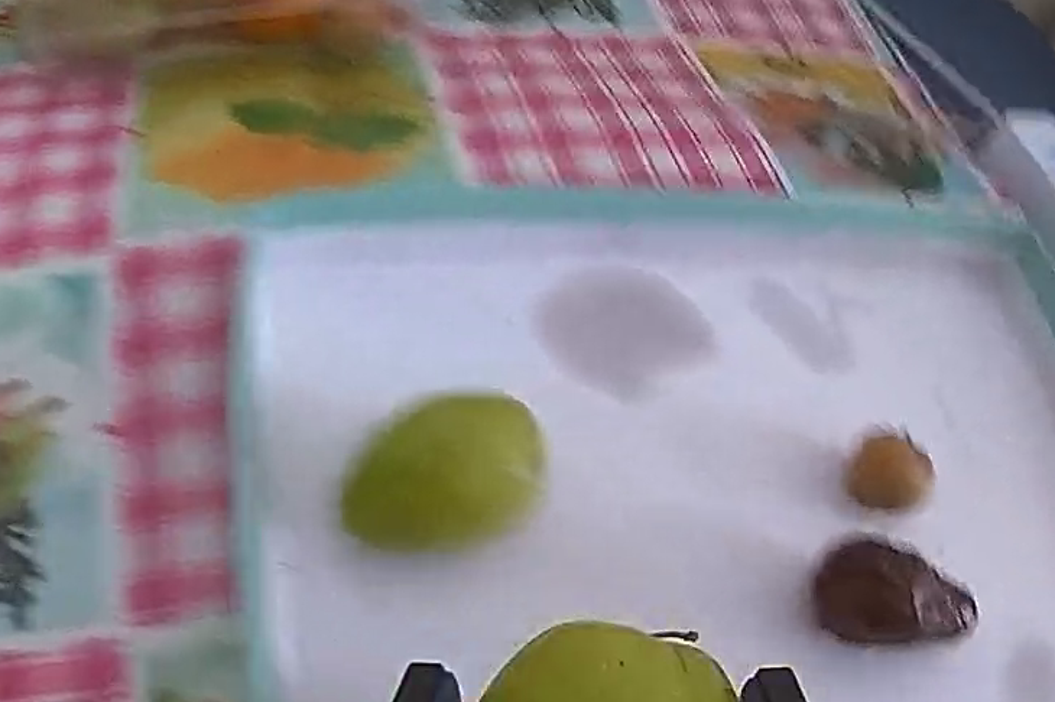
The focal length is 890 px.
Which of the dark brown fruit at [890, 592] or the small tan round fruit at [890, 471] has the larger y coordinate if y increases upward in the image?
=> The small tan round fruit
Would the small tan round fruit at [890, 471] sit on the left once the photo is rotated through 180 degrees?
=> Yes
